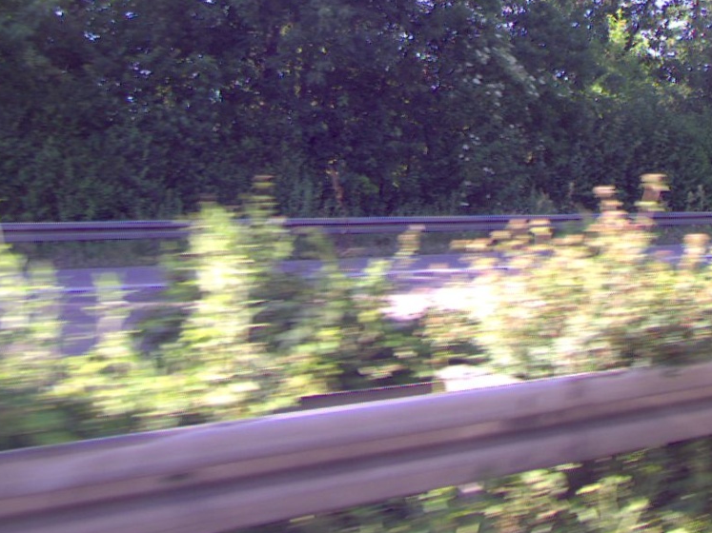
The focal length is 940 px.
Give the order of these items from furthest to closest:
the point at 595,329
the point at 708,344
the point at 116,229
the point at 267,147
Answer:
the point at 267,147 > the point at 116,229 > the point at 708,344 > the point at 595,329

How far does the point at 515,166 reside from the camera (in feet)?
80.0

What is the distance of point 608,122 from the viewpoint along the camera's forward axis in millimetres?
26515

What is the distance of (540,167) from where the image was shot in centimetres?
2491

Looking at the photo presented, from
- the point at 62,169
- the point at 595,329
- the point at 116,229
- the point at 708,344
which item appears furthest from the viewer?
the point at 62,169

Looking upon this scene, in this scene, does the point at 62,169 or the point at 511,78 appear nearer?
the point at 62,169

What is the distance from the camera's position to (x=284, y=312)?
4397 mm

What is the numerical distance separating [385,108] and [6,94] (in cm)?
914

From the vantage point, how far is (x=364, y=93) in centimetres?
2566

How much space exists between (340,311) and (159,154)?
1567 centimetres

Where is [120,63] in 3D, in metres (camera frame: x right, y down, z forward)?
(-5.16, -4.27, 20.09)

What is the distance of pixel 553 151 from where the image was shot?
81.5ft

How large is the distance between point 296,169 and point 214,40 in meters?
3.40

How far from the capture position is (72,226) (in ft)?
53.5

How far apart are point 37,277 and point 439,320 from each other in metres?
10.3

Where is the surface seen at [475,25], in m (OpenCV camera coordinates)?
(3.12, -6.09, 24.19)

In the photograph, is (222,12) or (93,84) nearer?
(93,84)

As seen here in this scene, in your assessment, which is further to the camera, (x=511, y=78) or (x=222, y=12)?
(x=511, y=78)

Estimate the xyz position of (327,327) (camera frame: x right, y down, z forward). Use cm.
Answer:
(-13, 26, 422)

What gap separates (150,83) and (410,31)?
6403mm

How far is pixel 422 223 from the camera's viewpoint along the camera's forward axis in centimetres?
2157

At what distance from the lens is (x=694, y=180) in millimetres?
28073

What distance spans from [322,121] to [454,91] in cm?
388
